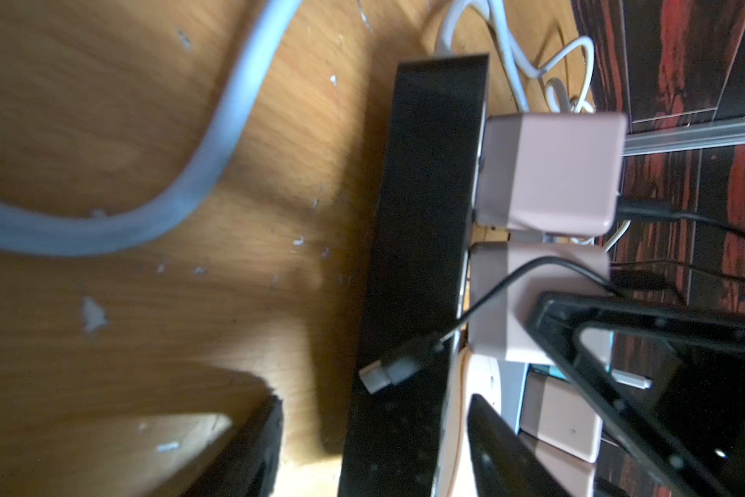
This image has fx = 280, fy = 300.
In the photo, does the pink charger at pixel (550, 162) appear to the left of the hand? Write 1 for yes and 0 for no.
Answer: 0
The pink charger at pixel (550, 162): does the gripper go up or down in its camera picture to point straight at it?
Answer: up
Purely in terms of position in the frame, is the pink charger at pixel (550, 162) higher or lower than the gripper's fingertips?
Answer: higher
